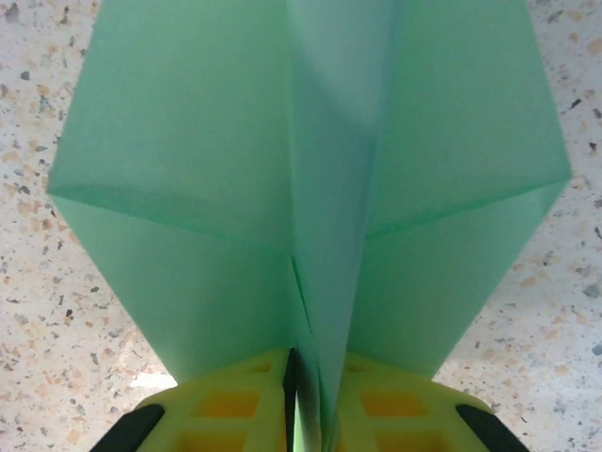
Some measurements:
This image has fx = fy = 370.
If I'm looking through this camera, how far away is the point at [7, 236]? around 3.7 inches
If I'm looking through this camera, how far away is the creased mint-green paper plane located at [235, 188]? around 3.5 inches
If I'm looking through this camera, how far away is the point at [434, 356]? around 3.8 inches
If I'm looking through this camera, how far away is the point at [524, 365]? around 3.9 inches
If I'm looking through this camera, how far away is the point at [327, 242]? around 3.3 inches
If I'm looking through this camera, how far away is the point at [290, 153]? around 3.5 inches
